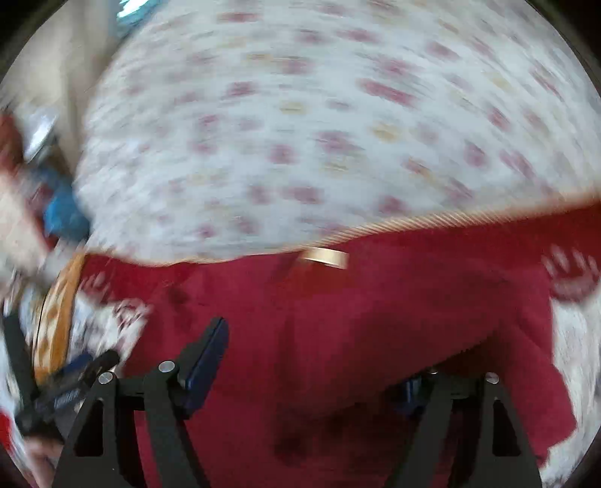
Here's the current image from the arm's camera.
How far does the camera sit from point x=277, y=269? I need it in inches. 10.2 inches
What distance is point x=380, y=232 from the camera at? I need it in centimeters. 23.9 centimeters
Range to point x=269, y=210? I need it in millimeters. 285 millimeters
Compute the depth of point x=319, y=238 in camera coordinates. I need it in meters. 0.284 meters
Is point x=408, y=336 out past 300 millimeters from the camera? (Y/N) N
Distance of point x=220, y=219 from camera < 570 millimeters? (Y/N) Y
